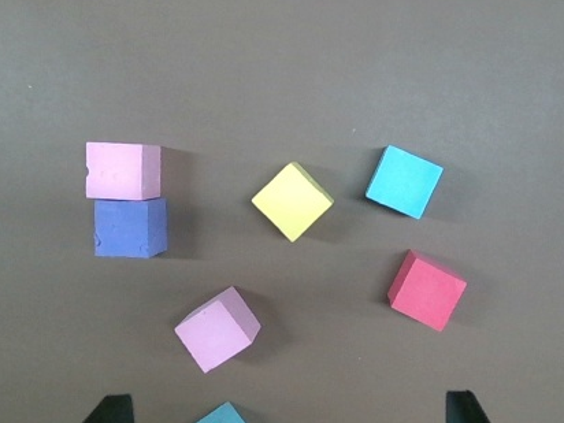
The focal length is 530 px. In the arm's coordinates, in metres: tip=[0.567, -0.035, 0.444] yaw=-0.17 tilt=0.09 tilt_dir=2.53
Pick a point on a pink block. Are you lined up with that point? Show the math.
Pink block: pixel (221, 327)
Going straight down, the gripper lands at: (345, 227)
Offset right in the picture ~ -0.130 m
Offset up in the picture ~ -0.098 m
Picture right, in the arm's axes = (cos(yaw), sin(yaw)) = (cos(-0.17), sin(-0.17)) = (0.986, -0.169)
Picture up, in the arm's axes = (-sin(yaw), cos(yaw)) = (0.169, 0.986)
Move = offset right * picture right + offset up * picture up = -0.130 * (0.986, -0.169) + (-0.098) * (0.169, 0.986) = (-0.145, -0.075) m
Goal = tip + move = (0.567, -0.035) + (-0.145, -0.075) = (0.422, -0.110) m
Length of the move = sqrt((-0.145)**2 + (-0.075)**2) = 0.163 m
Lined up (within 0.02 m)? 0.163 >= 0.02, so no
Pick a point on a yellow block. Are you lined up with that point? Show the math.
Yellow block: pixel (293, 200)
Going straight down, the gripper lands at: (345, 227)
Offset right in the picture ~ -0.050 m
Offset up in the picture ~ 0.036 m
Picture right, in the arm's axes = (cos(yaw), sin(yaw)) = (cos(-0.17), sin(-0.17)) = (0.986, -0.169)
Picture up, in the arm's axes = (-sin(yaw), cos(yaw)) = (0.169, 0.986)
Move = offset right * picture right + offset up * picture up = -0.050 * (0.986, -0.169) + 0.036 * (0.169, 0.986) = (-0.043, 0.044) m
Goal = tip + move = (0.567, -0.035) + (-0.043, 0.044) = (0.524, 0.009) m
Length of the move = sqrt((-0.043)**2 + 0.044**2) = 0.062 m
Lined up (within 0.02 m)? 0.062 >= 0.02, so no
